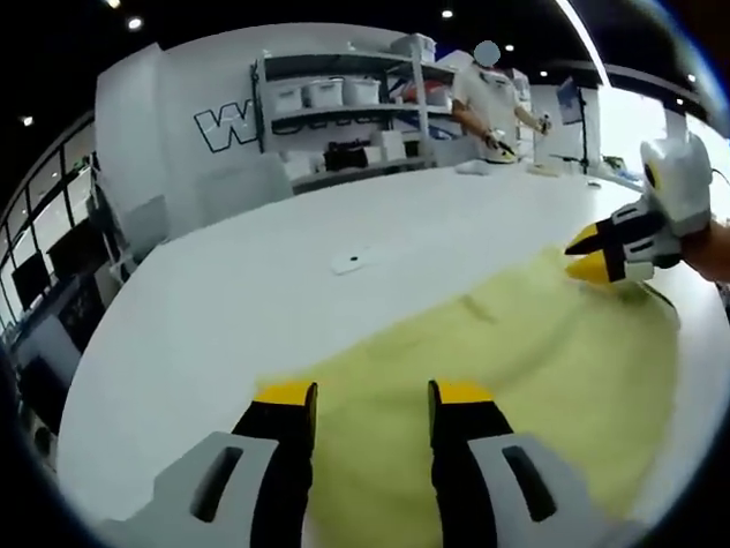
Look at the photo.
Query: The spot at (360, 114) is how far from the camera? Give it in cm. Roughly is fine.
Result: 222
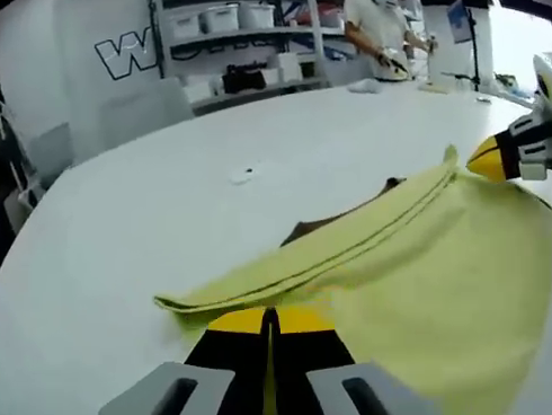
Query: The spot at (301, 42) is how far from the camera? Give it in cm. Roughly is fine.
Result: 250
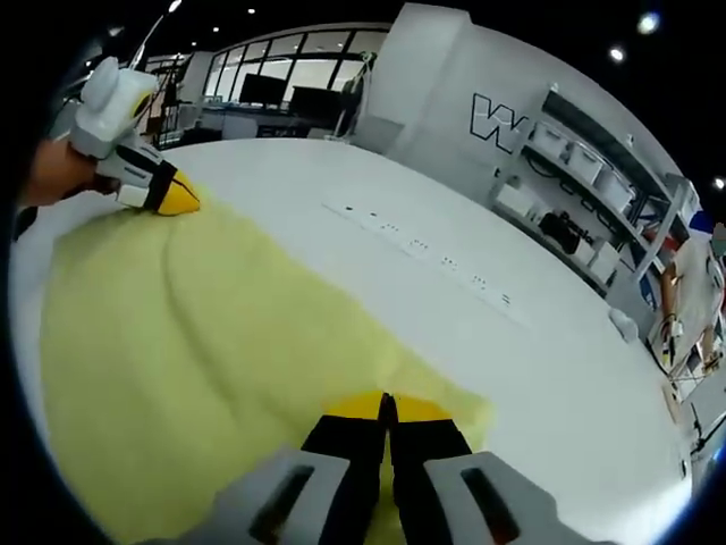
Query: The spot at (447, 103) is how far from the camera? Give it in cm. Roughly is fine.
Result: 181
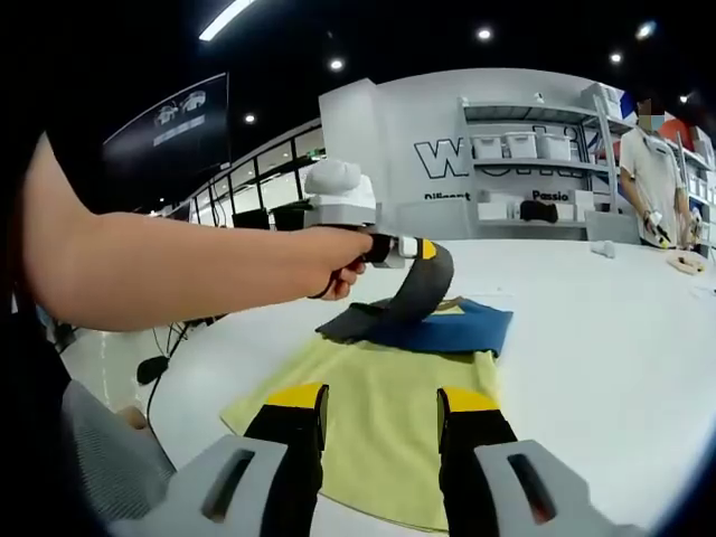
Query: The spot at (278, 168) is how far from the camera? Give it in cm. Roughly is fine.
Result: 374
